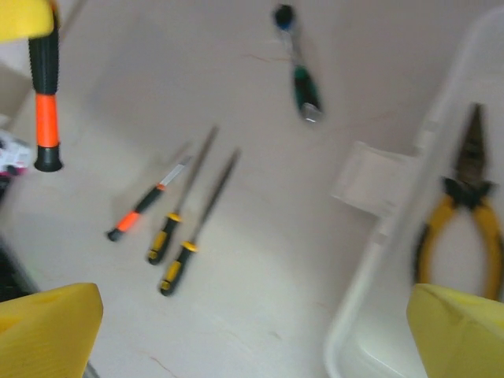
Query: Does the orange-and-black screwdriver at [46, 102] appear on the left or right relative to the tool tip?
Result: left
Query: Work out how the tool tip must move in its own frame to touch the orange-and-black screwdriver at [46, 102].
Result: 4.6 inches to the left; 1.5 inches up; 4.2 inches forward
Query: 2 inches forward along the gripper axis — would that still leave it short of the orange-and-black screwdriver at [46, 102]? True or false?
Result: True
